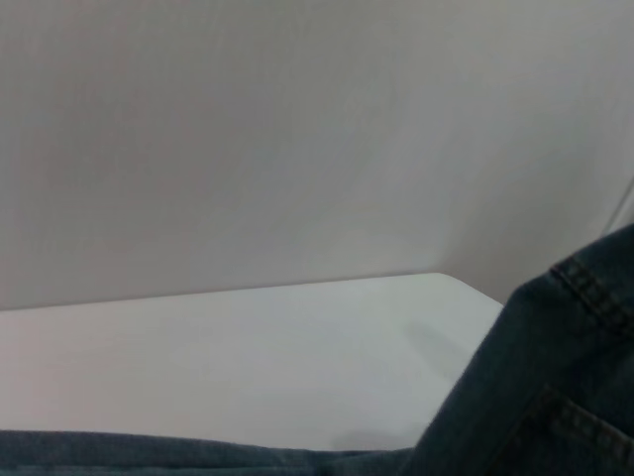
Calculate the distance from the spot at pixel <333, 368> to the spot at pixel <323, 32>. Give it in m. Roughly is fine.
0.21
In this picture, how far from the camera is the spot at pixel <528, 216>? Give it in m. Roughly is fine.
0.76
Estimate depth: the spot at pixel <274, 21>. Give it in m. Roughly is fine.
0.36
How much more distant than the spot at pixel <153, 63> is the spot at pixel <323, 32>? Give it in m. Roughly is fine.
0.07
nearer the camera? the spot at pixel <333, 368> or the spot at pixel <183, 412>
spot at pixel <183, 412>
